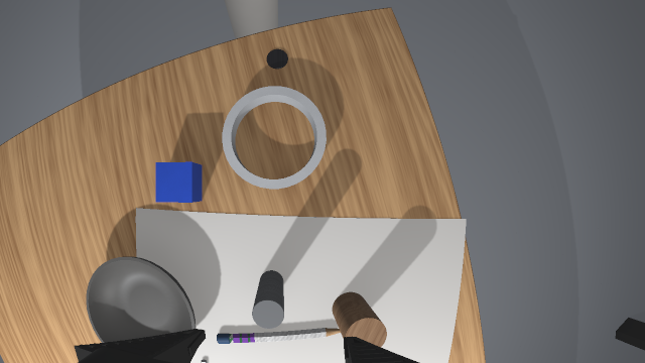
Q1. Along the approach direction, how far must the gripper still advance to reach the cylinder seen at (358, 319), in mm? No need to be exact.
A1. 103 millimeters

Q2. need to line the fingers up with the bowl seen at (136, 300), which way, left or right?
A2. left

Q3. How far off is the bowl from whoever took this picture, in mm? No need to be exact.
A3. 268 millimeters

Q4. How far must I push the gripper forward so the fingertips line up with the roll of tape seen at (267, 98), in mm? No need to be exact.
A4. 146 millimeters

Q5. Does reaching the cylinder seen at (358, 319) mean moving the hand left or right?
A5. right

Q6. Hey, is the hand aimed at the pencil to within about 50 millimeters?
A6. no

